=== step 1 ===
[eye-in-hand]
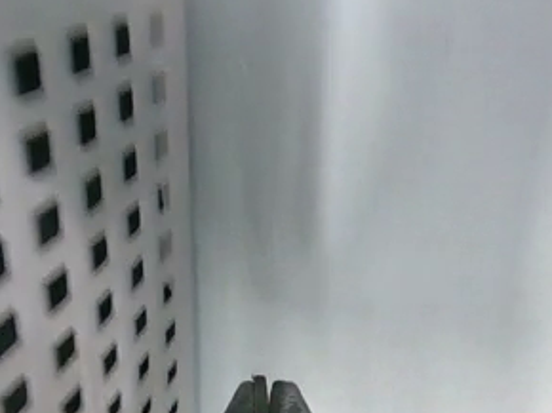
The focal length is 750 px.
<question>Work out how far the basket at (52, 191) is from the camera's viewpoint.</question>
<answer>11.5 cm</answer>
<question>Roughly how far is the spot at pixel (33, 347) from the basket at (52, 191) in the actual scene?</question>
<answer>2.4 cm</answer>
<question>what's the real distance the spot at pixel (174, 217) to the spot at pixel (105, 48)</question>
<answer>4.2 cm</answer>
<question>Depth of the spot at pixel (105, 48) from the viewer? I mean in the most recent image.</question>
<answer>12.7 cm</answer>
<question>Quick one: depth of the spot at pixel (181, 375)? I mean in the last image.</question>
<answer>17.2 cm</answer>
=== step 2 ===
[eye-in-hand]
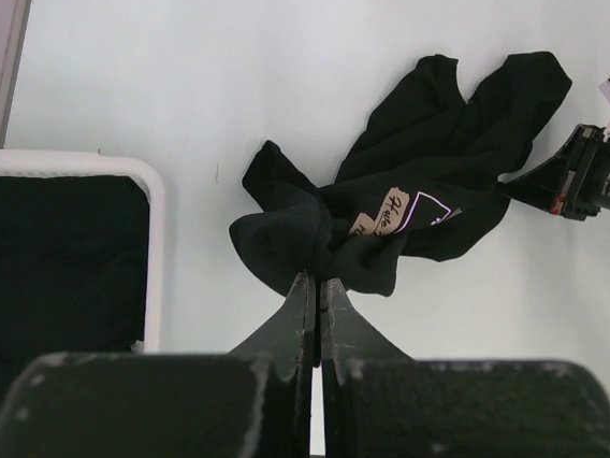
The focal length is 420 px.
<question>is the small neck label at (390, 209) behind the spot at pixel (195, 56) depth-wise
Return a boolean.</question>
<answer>false</answer>
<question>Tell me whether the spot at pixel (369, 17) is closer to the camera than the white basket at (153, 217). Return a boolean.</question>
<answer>false</answer>
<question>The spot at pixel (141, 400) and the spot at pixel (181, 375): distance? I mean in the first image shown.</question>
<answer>2.1 cm</answer>
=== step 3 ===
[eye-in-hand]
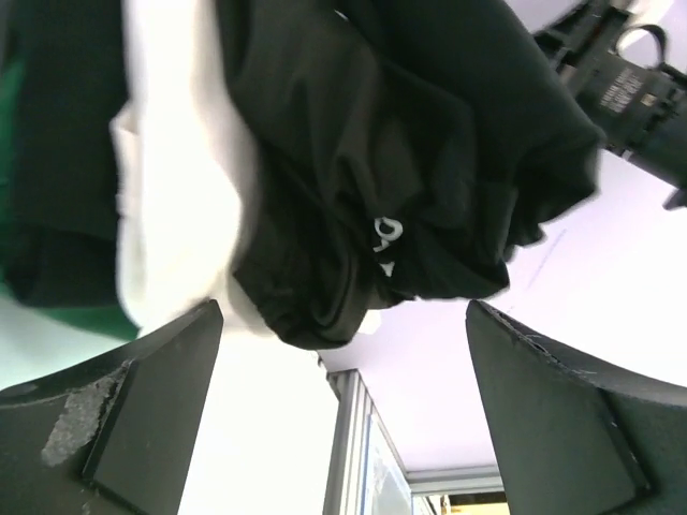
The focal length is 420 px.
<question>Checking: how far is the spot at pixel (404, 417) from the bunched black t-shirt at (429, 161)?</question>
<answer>62.2 cm</answer>
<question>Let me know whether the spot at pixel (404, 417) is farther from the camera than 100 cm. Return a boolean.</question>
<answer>false</answer>
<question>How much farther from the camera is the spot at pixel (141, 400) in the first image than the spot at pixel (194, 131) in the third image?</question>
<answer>2.3 cm</answer>
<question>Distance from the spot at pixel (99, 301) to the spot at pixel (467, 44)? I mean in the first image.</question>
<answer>7.7 cm</answer>
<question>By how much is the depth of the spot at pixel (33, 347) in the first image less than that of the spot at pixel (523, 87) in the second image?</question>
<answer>41.0 cm</answer>
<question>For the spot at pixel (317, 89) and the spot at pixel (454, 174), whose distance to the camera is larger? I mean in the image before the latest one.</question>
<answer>the spot at pixel (317, 89)</answer>
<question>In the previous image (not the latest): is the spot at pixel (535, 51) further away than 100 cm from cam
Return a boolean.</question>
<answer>false</answer>
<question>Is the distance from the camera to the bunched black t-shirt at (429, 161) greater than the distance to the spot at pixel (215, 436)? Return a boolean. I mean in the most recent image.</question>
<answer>false</answer>
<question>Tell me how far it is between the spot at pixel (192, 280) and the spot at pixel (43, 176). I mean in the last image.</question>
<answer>5.8 cm</answer>
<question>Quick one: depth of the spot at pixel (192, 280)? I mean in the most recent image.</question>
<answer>13.4 cm</answer>
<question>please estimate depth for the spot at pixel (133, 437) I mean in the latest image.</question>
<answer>8.7 cm</answer>
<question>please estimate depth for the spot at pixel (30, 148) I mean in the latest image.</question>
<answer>13.1 cm</answer>
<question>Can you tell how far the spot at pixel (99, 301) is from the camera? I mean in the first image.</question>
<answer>13.2 cm</answer>
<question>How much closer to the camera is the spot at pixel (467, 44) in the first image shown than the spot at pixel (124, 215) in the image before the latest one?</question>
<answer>28.7 cm</answer>
